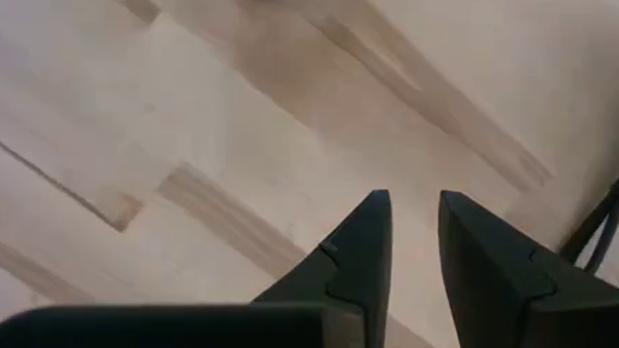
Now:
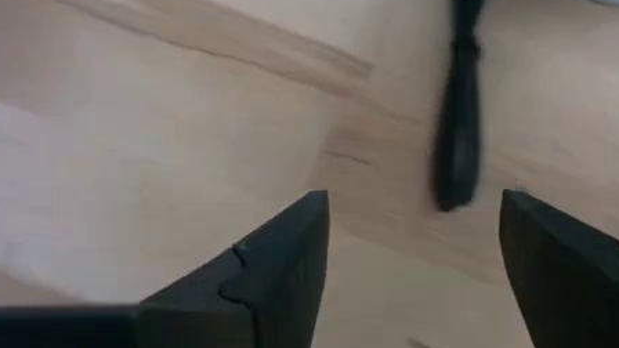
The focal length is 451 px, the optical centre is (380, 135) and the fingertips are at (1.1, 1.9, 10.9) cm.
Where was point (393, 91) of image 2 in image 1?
[557, 199]
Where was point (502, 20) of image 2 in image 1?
out of view
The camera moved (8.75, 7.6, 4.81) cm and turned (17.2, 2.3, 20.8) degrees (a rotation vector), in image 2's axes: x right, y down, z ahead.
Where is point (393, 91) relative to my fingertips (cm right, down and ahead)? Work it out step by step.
Same point in image 1: (557, 199)
Lens distortion: small
With the camera's turn undone = (557, 199) rotated by (-17.2, -2.3, -20.8) degrees = (585, 271)
Disparity in x = 585 - 393 = 192 px
Pixels from centre = 585 - 380 = 205 px
Depth = (focal length · move right - pixels from centre · move ahead) / disparity = (451 · 8.75 - 205 · 4.81) / 192 = (3946.25 - 986.05) / 192 = 2960.2 / 192 = 15.4 cm
Right of the camera = (x - centre x) · depth / focal length = (393 - 380) · 15.4 / 451 = 0.4 cm
Down from the camera = (y - centre y) · depth / focal length = (91 - 135) · 15.4 / 451 = -1.5 cm
From the fingertips = (right, down, depth) - fingertips = (0.4, -1.5, 15.4) - (1.1, 1.9, 10.9) = (-0.7, -3.4, 4.5) cm
Between the fingers? no
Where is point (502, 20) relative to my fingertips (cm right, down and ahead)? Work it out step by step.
Same point in image 1: out of view, so can't triangulate
Depth by eye ≈ 16.1 cm
Right of the camera = (x - centre x) · depth / focal length = (502 - 380) · 16.1 / 451 = 4.4 cm
Down from the camera = (y - centre y) · depth / focal length = (20 - 135) · 16.1 / 451 = -4.1 cm
From the fingertips = (right, down, depth) - fingertips = (4.4, -4.1, 16.1) - (1.1, 1.9, 10.9) = (3.3, -6.0, 5.2) cm
Between the fingers? no
